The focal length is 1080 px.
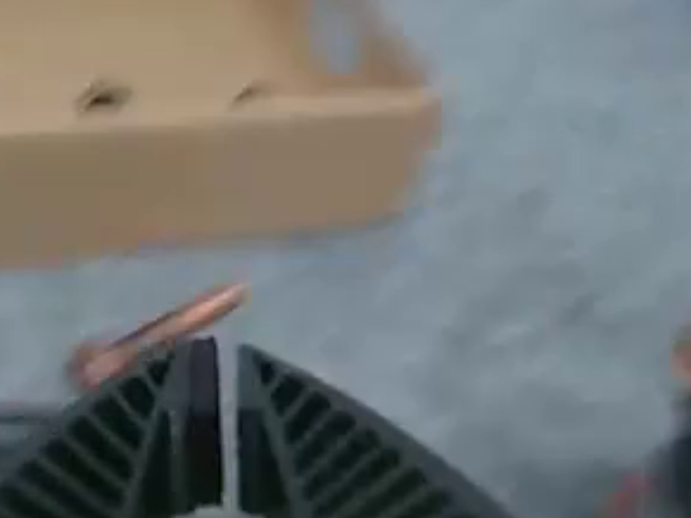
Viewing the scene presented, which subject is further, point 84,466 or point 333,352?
point 333,352

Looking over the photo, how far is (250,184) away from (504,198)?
0.10 metres

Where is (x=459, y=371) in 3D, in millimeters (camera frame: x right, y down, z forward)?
(35, 34, 337)

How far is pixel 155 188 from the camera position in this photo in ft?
1.03

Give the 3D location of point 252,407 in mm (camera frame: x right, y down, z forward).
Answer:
(-10, 16, 120)

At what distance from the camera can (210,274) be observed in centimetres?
31.7

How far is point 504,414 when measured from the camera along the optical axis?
33.7 cm

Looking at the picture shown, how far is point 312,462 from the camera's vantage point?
11.1 centimetres

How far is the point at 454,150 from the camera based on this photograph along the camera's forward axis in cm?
38.7

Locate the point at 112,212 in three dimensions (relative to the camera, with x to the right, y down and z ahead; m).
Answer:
(-0.067, -0.013, 0.307)

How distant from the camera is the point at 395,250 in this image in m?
0.35

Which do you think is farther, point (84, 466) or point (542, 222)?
point (542, 222)

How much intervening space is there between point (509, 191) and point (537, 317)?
1.97 inches

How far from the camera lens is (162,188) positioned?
31.5cm

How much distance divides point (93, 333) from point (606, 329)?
0.18 metres

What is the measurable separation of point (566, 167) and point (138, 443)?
12.48 inches

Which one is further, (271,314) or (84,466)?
(271,314)

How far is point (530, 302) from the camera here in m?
0.36

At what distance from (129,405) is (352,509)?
0.03 m

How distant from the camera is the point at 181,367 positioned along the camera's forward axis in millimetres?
128

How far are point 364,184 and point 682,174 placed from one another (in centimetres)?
15.0
